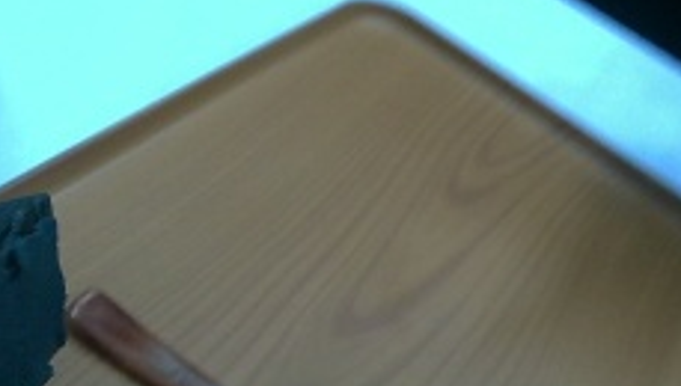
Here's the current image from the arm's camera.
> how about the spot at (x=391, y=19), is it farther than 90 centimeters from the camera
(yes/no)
No
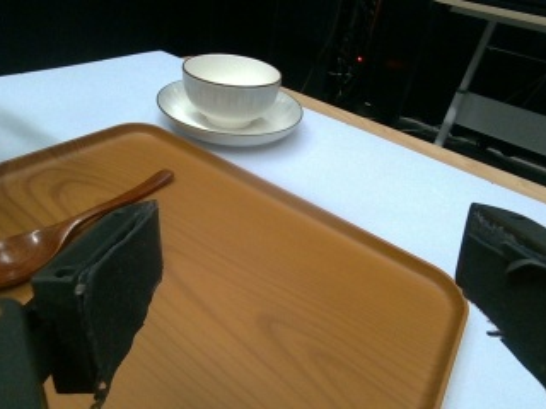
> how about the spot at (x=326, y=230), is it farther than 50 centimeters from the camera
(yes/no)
No
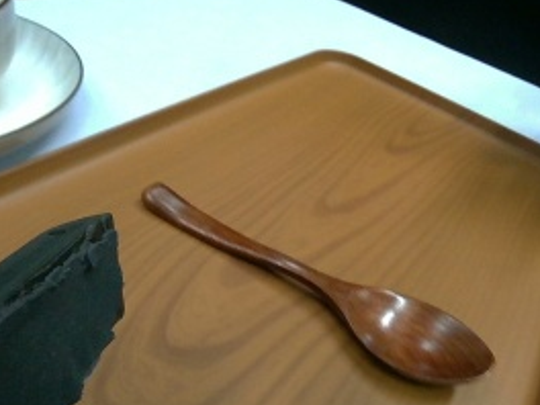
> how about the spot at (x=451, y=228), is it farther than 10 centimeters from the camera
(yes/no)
Yes
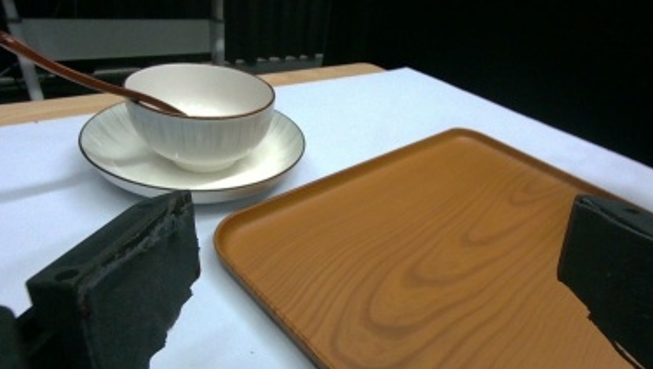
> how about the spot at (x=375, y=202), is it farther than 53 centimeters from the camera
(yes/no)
No
